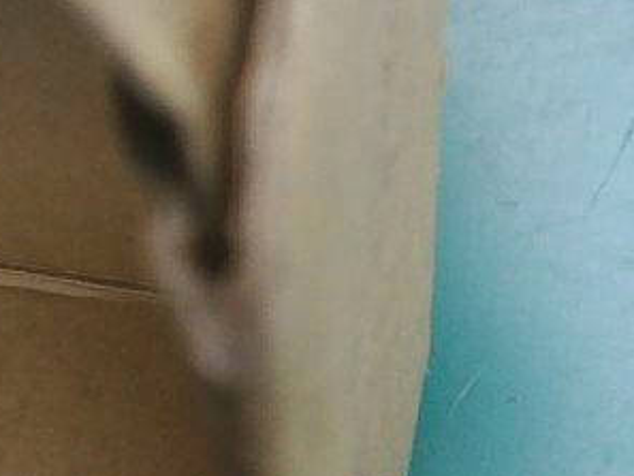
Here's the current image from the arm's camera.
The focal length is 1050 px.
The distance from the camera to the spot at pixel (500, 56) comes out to two hundred ninety-seven millimetres.
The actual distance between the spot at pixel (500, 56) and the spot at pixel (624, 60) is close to thirty-three millimetres.
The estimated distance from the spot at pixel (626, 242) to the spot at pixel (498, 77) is fifty-eight millimetres.
